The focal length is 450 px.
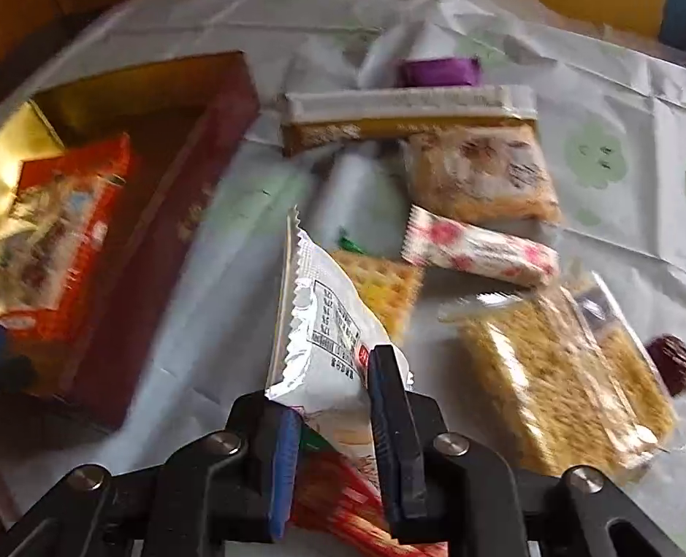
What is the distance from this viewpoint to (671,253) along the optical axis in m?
0.219

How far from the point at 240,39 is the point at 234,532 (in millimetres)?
464

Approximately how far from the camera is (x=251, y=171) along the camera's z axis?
29.7cm

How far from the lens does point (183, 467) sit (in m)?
0.070

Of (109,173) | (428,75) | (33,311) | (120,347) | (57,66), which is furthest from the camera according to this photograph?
(57,66)

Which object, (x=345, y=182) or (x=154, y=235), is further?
(x=345, y=182)

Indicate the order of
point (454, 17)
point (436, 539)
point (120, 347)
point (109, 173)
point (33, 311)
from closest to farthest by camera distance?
point (436, 539) < point (120, 347) < point (33, 311) < point (109, 173) < point (454, 17)

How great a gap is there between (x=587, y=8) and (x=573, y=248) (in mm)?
761

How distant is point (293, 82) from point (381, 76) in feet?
0.249

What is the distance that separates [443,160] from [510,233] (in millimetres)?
58

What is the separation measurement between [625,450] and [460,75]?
9.88 inches

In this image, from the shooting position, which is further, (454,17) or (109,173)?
(454,17)

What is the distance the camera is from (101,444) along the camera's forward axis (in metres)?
0.210

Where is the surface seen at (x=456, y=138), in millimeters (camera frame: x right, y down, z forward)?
(70, -84, 258)

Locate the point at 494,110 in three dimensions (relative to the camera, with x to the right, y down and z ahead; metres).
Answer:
(0.101, -0.108, 0.268)

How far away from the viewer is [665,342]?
0.575ft

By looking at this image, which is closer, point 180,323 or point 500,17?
point 180,323

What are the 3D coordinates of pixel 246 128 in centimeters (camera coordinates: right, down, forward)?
(-7.2, -11.0, 31.4)

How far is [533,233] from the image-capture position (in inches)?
9.47

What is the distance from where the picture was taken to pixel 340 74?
337 mm

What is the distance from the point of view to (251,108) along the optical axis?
12.40 inches

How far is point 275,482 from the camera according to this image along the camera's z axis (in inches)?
2.87

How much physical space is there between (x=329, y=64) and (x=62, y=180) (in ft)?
0.828
